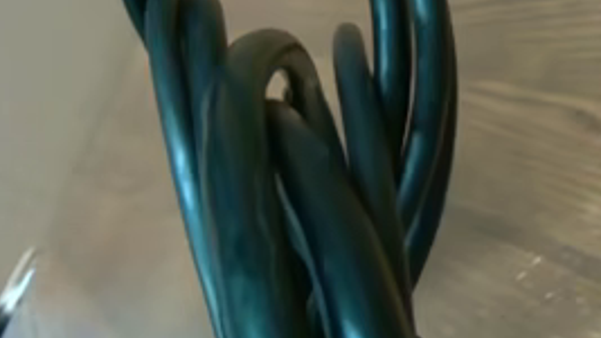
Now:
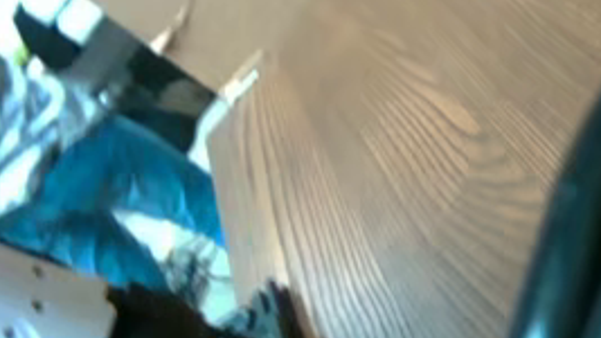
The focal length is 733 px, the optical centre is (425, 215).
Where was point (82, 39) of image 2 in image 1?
out of view
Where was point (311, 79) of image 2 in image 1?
[86, 263]
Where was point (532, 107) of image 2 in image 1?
hidden
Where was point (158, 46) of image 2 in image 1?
out of view
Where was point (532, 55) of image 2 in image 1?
hidden
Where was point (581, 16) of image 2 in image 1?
hidden
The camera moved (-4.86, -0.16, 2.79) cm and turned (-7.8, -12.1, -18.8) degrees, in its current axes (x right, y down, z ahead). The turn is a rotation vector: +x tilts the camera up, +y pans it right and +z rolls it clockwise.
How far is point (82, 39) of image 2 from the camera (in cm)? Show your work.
Match in image 1: out of view, so can't triangulate
Depth by eye ≈ 130.7 cm
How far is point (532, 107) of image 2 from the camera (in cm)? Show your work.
Match in image 1: hidden, so can't triangulate
Depth by eye ≈ 49.6 cm
